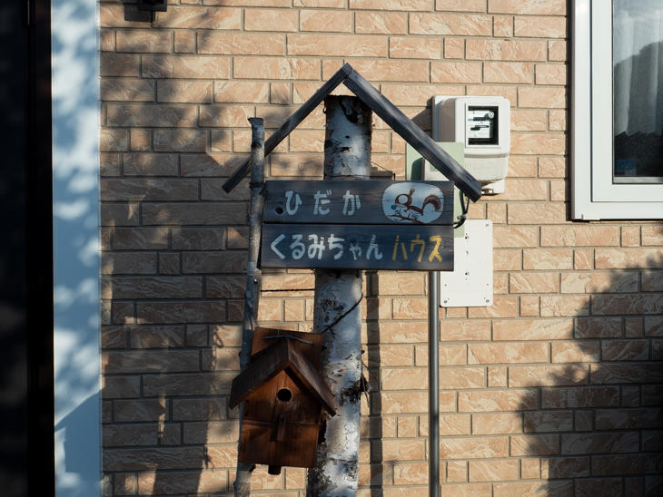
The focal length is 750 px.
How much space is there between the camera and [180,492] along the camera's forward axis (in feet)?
11.1

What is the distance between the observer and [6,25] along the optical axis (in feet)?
10.9

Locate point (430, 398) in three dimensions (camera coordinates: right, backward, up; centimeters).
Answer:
(43, -322, -65)

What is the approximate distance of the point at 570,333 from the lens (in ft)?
11.6

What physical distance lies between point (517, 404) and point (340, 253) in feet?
5.27

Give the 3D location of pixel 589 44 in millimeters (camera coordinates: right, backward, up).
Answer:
(1219, -3516, 962)

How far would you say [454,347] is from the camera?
3488mm

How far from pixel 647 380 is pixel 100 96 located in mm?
2878

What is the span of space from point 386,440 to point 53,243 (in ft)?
5.76

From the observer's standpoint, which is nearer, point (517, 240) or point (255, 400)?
point (255, 400)

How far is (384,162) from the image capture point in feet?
11.3

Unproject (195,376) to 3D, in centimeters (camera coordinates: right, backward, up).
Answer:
(-61, -337, -58)

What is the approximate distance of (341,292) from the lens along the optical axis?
8.05 ft

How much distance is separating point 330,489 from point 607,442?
176 centimetres

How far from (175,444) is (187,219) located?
1.02 m

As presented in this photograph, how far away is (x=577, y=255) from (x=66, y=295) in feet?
7.75

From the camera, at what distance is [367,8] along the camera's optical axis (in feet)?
11.2

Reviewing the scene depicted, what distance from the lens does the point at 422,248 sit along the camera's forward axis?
2.35 m

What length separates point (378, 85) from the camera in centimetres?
343

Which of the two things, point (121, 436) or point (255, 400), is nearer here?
point (255, 400)

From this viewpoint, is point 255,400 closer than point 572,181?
Yes
